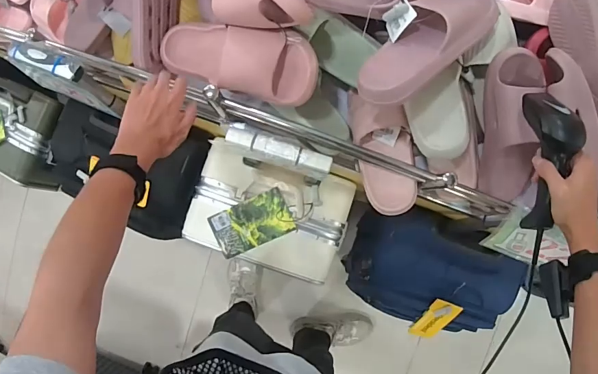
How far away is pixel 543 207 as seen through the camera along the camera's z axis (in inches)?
17.06

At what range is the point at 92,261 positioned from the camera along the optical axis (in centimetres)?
30.5

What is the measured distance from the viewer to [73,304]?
27.0 centimetres

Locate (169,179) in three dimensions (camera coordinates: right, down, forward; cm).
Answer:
(-28.5, -1.5, 90.3)

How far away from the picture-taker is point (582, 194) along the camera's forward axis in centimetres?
39.6

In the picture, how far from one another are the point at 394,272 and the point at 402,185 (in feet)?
0.989

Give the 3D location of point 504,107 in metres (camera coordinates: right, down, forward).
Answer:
(0.294, -0.115, 0.547)

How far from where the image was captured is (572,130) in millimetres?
415

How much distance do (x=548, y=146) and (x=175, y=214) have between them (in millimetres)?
761

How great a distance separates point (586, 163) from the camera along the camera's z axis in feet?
1.345

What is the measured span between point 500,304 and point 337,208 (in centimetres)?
43.9

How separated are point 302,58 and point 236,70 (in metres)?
0.096

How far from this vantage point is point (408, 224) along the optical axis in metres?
0.899

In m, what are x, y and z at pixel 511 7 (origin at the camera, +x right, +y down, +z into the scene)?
(0.346, -0.297, 0.585)

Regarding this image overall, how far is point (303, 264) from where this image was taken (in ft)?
2.963

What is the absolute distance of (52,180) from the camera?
0.933 m

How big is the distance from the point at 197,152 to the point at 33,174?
1.514ft

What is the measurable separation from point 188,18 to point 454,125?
473 mm
